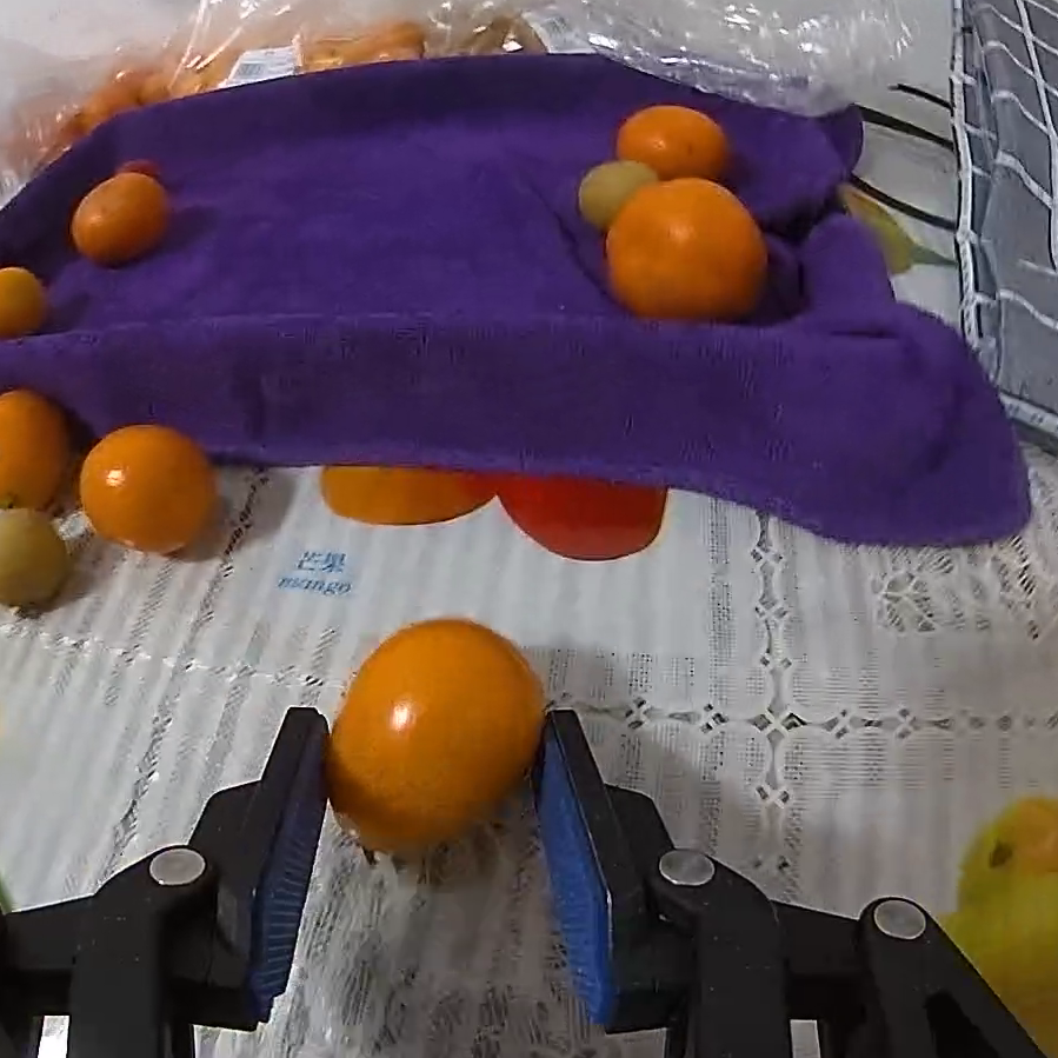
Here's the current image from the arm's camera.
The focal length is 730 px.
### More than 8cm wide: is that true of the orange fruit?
No.

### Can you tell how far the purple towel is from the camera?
Roughly 14.8cm.

